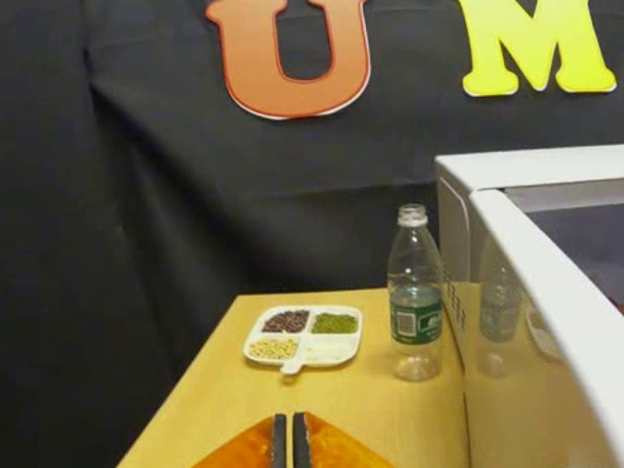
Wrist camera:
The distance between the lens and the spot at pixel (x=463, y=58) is 727 mm.
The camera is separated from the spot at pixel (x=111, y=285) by 726 mm.
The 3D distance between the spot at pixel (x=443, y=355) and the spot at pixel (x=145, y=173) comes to 611 mm.
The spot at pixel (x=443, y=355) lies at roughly 472 mm from the camera.
